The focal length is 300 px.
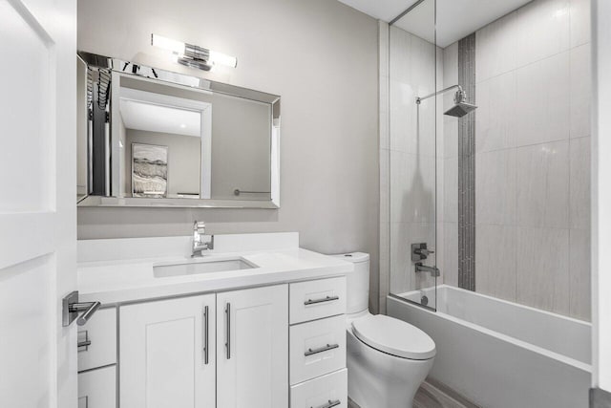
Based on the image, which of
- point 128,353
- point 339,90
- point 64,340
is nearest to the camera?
point 64,340

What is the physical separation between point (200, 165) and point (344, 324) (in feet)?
3.54

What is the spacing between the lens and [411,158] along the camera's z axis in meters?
2.19

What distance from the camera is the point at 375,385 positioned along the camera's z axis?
5.10ft

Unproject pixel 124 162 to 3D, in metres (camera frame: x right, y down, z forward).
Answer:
(-0.85, -0.19, 1.42)

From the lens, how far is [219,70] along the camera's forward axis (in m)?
1.65

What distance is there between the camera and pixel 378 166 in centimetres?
229

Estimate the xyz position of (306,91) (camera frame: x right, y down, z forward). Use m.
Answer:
(0.01, -0.73, 1.94)

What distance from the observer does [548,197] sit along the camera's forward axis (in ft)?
6.48

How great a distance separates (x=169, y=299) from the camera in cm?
102

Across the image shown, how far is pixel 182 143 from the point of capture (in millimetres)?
1552

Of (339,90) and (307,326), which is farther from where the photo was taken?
(339,90)

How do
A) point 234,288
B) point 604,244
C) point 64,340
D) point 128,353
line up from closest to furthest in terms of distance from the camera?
point 604,244
point 64,340
point 128,353
point 234,288

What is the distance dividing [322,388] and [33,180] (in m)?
1.29

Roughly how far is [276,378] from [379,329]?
0.68 meters

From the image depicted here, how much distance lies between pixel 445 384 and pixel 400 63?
2.18 metres

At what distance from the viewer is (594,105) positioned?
393 millimetres

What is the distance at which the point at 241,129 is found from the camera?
174 cm

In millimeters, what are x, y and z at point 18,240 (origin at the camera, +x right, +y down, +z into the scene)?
(-446, 56, 469)

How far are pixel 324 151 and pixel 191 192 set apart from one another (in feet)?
2.92

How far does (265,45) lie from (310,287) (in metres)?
1.41

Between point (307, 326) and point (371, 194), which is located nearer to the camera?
point (307, 326)

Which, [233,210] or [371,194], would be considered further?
[371,194]
